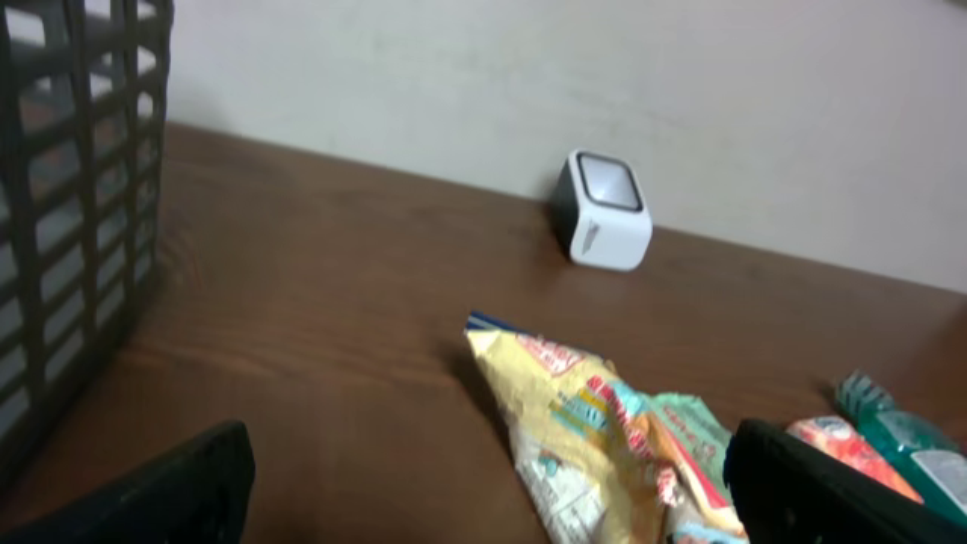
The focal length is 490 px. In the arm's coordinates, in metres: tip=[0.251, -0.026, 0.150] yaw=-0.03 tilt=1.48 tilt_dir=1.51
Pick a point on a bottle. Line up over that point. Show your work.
Bottle: at (925, 455)
Spot straight below the gripper: below the image
Offset right in the image ~ 0.377 m
Offset up in the image ~ 0.171 m
Image right, in the arm's axes = (cos(yaw), sin(yaw)) = (cos(-0.03), sin(-0.03)) = (1.000, -0.030)
Image up, in the arm's axes = (-sin(yaw), cos(yaw)) = (0.030, 1.000)
Move = offset right * image right + offset up * image up = 0.377 * (1.000, -0.030) + 0.171 * (0.030, 1.000) = (0.382, 0.160) m
New position = tip + move = (0.251, -0.026) + (0.382, 0.160) = (0.633, 0.134) m
Distance to move = sqrt(0.382**2 + 0.160**2) = 0.414 m
Lined up to begin with (within 0.02 m)? 0.414 >= 0.02, so no
